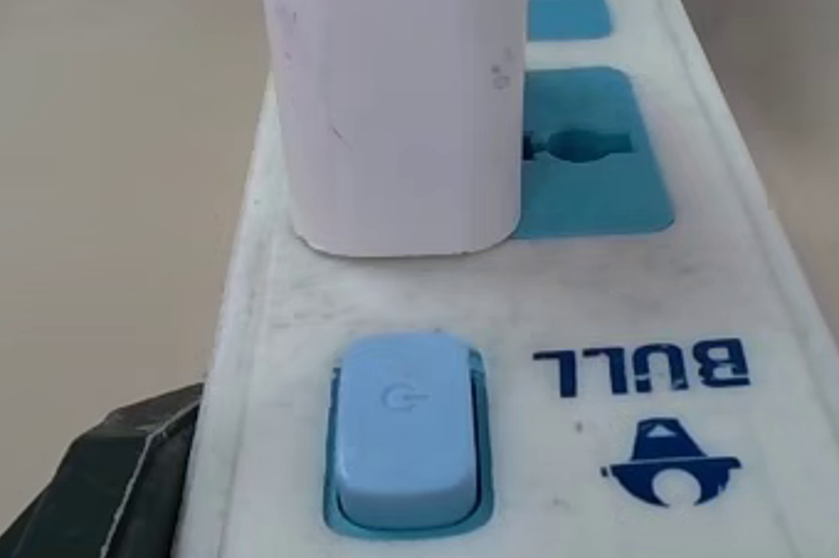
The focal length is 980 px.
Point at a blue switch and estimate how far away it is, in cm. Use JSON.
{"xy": [400, 428], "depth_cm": 7.4}
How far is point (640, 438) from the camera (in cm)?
7.6
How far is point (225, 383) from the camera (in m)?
0.08
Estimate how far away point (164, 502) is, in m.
0.07
